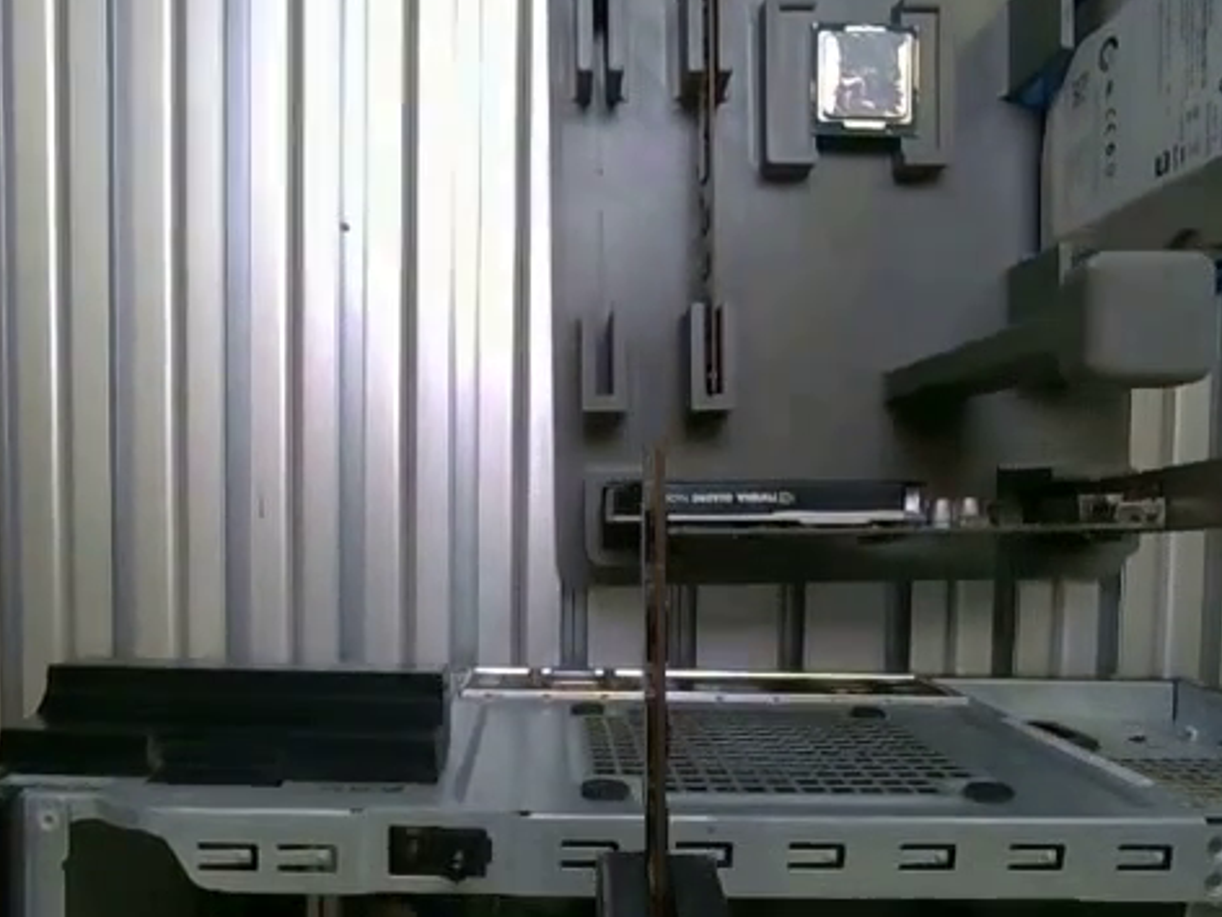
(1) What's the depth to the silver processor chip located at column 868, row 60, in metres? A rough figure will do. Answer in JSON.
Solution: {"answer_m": 0.34}
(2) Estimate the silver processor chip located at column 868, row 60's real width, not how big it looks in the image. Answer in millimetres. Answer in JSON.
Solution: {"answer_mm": 33}
